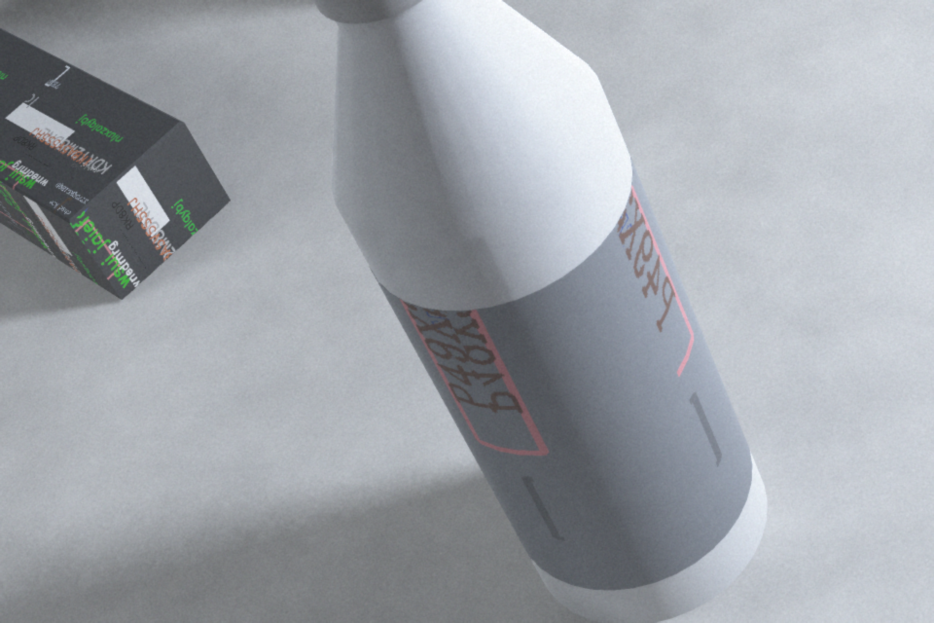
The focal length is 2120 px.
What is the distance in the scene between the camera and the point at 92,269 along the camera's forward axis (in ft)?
2.177

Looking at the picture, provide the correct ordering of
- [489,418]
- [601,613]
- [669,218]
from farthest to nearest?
[669,218] > [601,613] > [489,418]

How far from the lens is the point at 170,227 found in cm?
66.8

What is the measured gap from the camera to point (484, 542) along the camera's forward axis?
0.547 m

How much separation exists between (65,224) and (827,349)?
0.784 feet

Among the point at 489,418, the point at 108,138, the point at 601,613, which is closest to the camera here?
the point at 489,418

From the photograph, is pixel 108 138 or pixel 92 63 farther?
pixel 92 63

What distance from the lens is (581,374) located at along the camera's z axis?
451 mm

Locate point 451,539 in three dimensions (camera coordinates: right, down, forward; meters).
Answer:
(-0.004, 0.059, 0.552)

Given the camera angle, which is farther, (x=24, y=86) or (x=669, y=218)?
(x=24, y=86)

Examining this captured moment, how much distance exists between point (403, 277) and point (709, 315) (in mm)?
159

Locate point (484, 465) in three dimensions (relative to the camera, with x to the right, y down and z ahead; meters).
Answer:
(0.004, 0.035, 0.488)

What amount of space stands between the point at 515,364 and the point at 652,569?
78 mm

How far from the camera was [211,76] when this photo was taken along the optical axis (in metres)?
0.732

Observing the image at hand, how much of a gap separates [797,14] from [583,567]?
0.223 m

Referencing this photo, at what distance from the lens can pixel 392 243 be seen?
0.428m

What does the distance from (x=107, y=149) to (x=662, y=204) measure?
0.176m

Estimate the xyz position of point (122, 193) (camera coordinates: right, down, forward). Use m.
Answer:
(-0.106, -0.036, 0.651)

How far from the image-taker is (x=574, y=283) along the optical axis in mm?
435

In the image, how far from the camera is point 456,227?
42.0 centimetres

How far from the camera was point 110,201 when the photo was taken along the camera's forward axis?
2.129ft

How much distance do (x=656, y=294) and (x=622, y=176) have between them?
1.21 inches

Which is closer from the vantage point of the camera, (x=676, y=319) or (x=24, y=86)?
(x=676, y=319)
